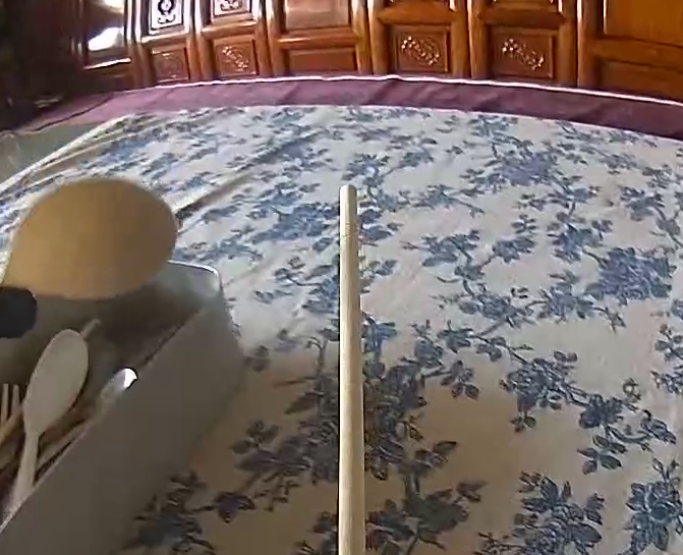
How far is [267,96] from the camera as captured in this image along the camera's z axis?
126.9 cm

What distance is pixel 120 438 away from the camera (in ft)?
0.746

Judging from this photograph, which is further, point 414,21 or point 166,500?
point 414,21

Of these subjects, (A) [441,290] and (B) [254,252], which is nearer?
(A) [441,290]

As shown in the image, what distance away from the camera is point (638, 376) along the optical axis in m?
0.276

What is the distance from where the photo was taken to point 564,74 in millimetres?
1150

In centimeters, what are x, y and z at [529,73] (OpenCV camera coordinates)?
(36.7, -42.6, 118.4)

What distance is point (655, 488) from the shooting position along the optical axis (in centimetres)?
21.8

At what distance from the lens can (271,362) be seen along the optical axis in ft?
1.044

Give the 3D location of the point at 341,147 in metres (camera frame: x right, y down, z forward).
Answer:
(0.000, -0.124, 0.586)

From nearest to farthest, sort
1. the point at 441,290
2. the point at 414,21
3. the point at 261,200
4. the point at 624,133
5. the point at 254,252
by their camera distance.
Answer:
the point at 441,290, the point at 254,252, the point at 261,200, the point at 624,133, the point at 414,21

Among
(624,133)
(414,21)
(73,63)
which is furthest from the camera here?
(73,63)

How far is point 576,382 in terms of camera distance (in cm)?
27.6

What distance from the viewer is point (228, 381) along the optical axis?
0.292 m

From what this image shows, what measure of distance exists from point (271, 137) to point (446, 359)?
1.343ft

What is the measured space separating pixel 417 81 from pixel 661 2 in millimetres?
509

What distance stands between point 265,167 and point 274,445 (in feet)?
1.144

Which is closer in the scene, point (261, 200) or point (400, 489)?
point (400, 489)

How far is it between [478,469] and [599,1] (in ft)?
3.701

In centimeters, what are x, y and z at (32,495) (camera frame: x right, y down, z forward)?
(-10.7, 6.9, 18.7)

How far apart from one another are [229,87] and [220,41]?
194mm

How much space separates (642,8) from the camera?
102.9cm

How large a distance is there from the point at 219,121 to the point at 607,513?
641mm
